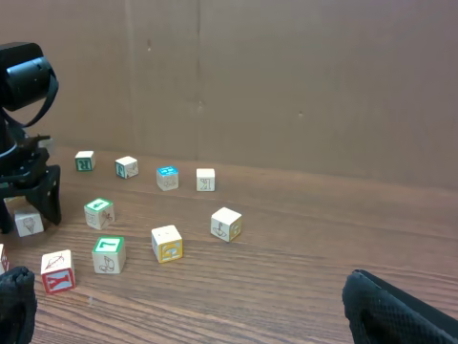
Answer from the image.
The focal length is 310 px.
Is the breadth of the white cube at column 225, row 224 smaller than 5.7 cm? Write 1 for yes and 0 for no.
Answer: 1
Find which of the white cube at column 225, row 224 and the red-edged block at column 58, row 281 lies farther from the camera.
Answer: the white cube
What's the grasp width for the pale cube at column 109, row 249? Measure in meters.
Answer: ~0.036 m
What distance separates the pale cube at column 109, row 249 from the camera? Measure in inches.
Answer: ~13.6 in
